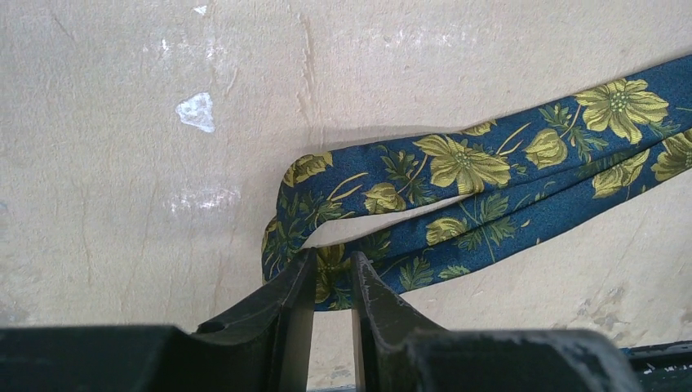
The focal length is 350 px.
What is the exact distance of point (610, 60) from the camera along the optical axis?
0.577 feet

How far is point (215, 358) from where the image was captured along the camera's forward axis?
4.3cm

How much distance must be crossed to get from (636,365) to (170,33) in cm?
37.4

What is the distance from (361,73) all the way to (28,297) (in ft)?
0.66

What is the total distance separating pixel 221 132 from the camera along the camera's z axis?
16.2cm

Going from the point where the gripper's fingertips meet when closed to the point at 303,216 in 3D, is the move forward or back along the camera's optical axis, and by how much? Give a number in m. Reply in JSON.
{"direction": "forward", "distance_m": 0.024}

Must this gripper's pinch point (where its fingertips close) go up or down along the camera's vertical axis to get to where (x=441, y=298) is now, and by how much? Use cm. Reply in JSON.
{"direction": "down", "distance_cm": 3.8}

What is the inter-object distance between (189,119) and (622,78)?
21.6cm

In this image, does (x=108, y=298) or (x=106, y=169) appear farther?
(x=108, y=298)

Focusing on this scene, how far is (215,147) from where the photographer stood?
16.5cm

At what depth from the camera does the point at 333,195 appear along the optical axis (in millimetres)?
172

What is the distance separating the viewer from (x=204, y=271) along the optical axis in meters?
0.19

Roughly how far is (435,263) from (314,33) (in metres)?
0.13

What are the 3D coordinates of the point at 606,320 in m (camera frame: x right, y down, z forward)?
(0.181, 0.087, 0.246)

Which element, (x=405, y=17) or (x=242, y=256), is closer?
(x=405, y=17)

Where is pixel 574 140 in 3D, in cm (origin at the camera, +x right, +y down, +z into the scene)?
(11.6, -3.0, 18.1)

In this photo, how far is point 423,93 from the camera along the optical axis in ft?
0.55

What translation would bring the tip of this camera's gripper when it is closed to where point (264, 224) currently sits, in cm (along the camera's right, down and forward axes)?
(-3.7, -1.0, 3.4)

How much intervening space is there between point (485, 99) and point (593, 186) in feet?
0.27

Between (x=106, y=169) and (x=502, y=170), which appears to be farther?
(x=502, y=170)

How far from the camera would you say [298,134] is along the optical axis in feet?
0.55

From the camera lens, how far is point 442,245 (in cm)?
19.3

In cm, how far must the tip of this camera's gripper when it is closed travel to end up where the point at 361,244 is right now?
4.4

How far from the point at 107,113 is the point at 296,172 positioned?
0.09 m

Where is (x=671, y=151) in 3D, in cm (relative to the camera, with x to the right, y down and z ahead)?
(17.7, -2.5, 19.2)
